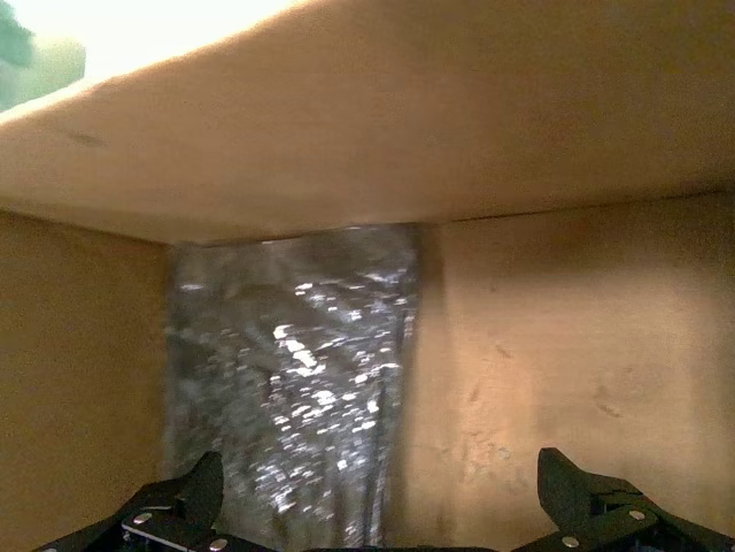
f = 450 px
Could you estimate how far the surface at [534, 484] is from the camera?
Answer: 19.9 centimetres.
Could you estimate how far the surface at [543, 222] is from the camera?
Answer: 21.1 centimetres.
Could you estimate how far the surface at [699, 505] is from the camera?
Answer: 17.1 centimetres.
Could you estimate how far the surface at [93, 344] is from the camera?
Answer: 24.9 centimetres.
Could you estimate how far the surface at [706, 147] is from the camera?
Answer: 14.0 centimetres.
Could you estimate how far the surface at [677, 78] is from the camera?
Answer: 10.3 centimetres.
